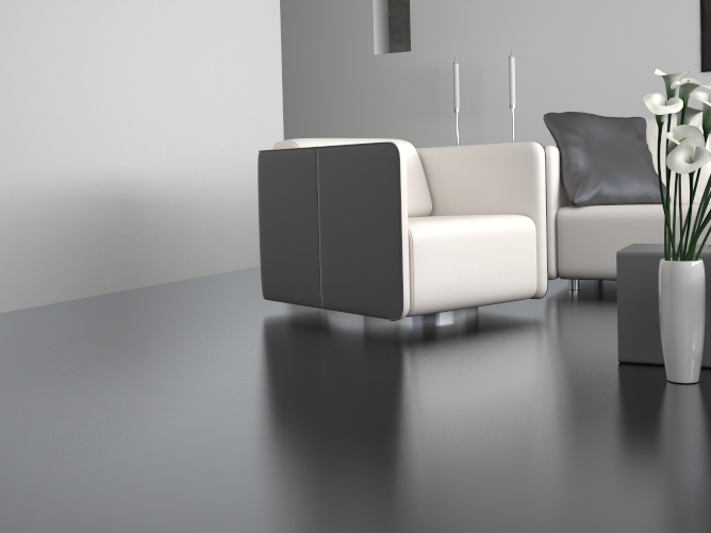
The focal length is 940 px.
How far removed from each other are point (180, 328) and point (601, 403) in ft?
5.75

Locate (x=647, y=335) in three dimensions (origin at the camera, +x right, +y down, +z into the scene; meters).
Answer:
(0.81, 0.19, 2.63)

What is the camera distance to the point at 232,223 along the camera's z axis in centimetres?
554

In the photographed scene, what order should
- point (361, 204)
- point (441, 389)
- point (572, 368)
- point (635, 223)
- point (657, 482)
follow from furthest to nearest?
point (635, 223) > point (361, 204) > point (572, 368) > point (441, 389) > point (657, 482)

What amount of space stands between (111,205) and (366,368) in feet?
7.73

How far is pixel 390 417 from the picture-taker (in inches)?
84.3

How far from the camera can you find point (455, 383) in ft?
8.10

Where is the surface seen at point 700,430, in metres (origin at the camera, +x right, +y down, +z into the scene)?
(0.72, 0.34, 1.99)

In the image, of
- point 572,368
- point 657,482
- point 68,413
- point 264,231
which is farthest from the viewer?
point 264,231

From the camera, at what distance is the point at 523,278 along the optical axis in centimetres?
355

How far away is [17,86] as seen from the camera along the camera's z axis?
403cm

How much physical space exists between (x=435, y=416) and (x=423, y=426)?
0.28ft

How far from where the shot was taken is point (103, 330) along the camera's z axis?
3469mm

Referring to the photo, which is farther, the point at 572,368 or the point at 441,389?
the point at 572,368

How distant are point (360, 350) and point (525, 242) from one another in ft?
3.05

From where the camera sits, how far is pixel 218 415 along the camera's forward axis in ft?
7.19

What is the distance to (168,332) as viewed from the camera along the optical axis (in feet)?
11.1

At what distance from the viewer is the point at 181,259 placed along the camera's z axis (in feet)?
16.8

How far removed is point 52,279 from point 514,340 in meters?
2.25

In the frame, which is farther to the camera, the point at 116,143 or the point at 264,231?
the point at 116,143

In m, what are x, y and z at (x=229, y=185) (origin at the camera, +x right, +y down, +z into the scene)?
(-0.75, -0.48, 5.50)

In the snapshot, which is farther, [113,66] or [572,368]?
[113,66]

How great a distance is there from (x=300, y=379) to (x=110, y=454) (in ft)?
2.45
